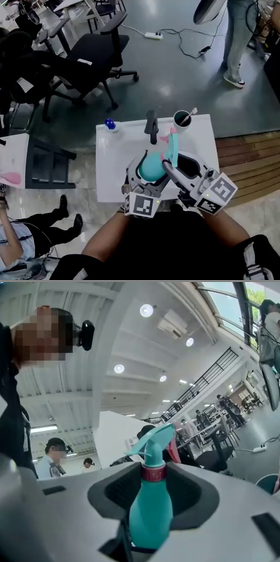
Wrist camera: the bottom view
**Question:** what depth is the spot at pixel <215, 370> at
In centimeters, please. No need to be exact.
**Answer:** It's roughly 369 centimeters from the lens.

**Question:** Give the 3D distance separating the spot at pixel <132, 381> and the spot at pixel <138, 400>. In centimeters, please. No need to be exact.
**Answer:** Approximately 218 centimeters.

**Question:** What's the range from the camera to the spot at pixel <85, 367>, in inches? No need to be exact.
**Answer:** Its depth is about 57 inches.

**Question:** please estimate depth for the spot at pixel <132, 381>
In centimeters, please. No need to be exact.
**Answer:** 593 centimeters or so.

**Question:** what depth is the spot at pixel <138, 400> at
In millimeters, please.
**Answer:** 7851 millimeters from the camera.

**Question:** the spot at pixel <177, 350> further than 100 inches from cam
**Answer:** Yep.

